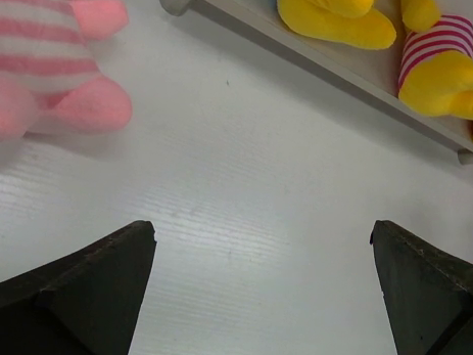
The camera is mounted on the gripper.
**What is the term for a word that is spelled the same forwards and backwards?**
Such a word is called a palindrome.

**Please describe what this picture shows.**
The picture shows a pale surface with a pink and white striped plush object at the upper left, yellow plush figures on a raised board at the upper right, and the dark fingers of a gripper at the lower corners.

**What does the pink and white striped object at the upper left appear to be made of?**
It appears to be made of soft, plush fabric.

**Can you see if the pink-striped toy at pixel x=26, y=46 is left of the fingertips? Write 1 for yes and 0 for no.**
1

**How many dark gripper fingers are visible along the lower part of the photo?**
Two gripper fingers.

